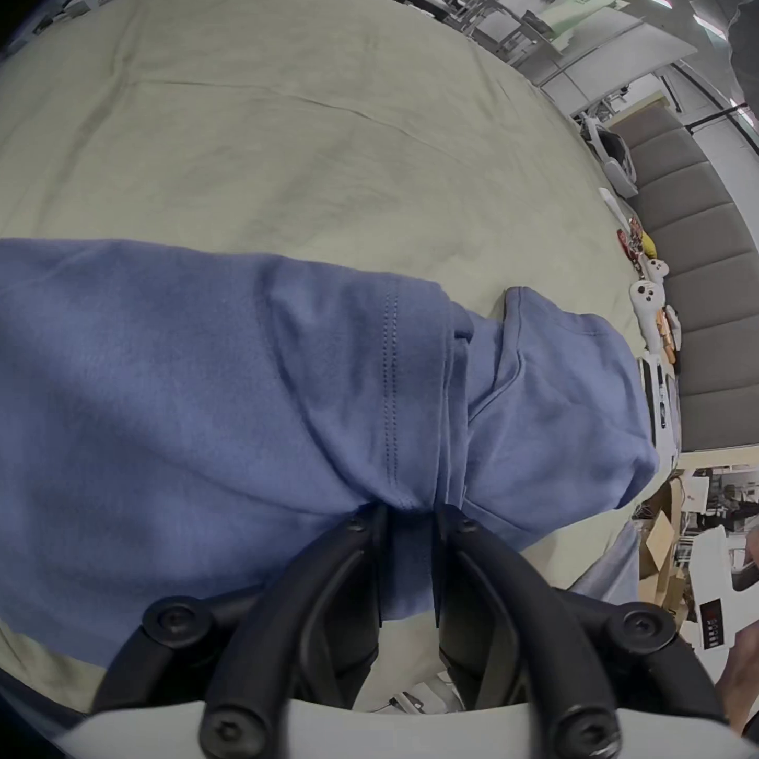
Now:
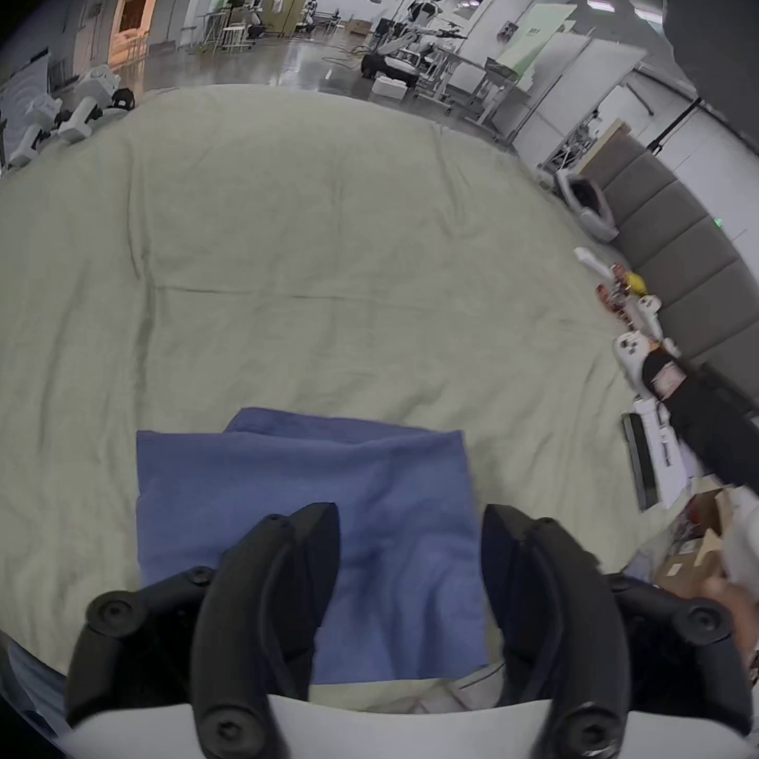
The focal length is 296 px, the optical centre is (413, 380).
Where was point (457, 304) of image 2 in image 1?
[497, 175]
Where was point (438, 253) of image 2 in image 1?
[477, 125]
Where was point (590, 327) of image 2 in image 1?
[612, 261]
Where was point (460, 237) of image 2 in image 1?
[499, 124]
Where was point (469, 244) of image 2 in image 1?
[507, 133]
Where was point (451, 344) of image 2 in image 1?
[492, 207]
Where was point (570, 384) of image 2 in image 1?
[599, 305]
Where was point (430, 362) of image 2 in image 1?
[469, 215]
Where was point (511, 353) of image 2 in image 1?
[550, 246]
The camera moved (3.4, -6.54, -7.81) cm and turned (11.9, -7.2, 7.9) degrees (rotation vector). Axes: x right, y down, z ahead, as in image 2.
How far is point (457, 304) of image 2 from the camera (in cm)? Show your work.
In image 1: (497, 175)
Lens distortion: too large to triangulate
Depth by eye ≈ 32.9 cm
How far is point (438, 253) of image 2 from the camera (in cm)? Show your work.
In image 1: (477, 125)
Lens distortion: too large to triangulate
Depth by eye ≈ 35.5 cm
